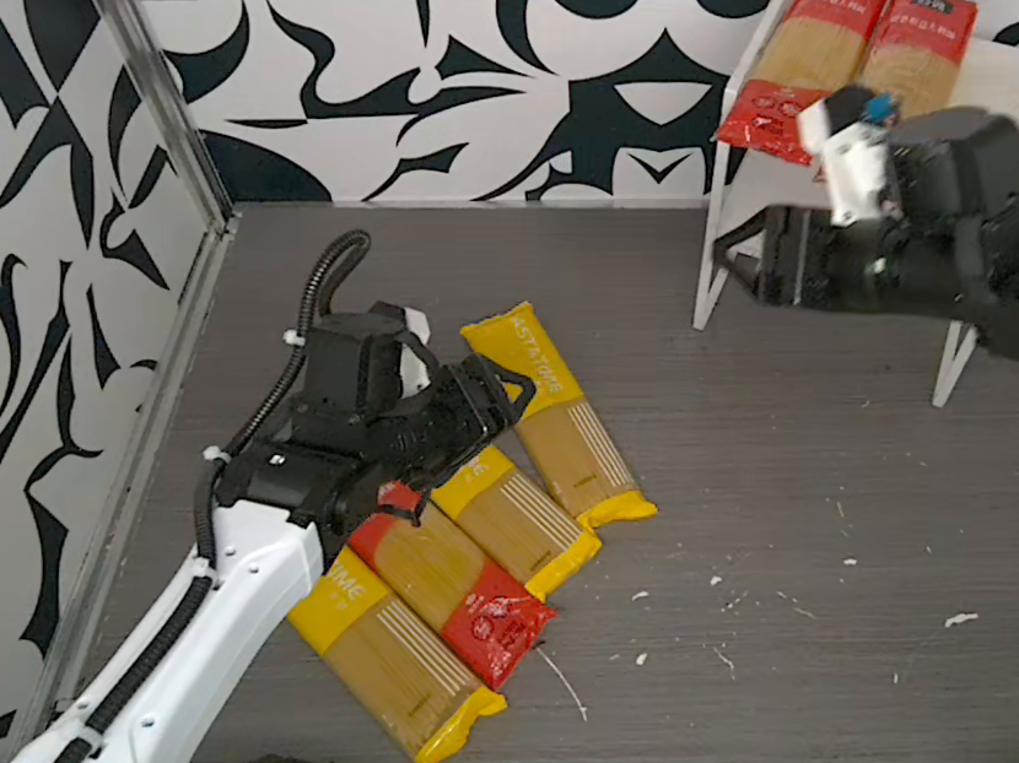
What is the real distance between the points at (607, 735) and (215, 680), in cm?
43.8
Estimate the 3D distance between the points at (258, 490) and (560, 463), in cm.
45.2
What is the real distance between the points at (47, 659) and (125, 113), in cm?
59.8
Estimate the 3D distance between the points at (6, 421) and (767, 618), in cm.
74.1
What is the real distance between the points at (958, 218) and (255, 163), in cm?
97.1
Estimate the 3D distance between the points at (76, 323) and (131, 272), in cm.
13.0
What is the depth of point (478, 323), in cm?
109.0
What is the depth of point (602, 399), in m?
1.048
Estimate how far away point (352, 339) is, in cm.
61.3
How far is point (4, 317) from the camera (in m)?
0.861
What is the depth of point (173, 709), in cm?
45.2
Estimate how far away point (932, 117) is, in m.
0.512
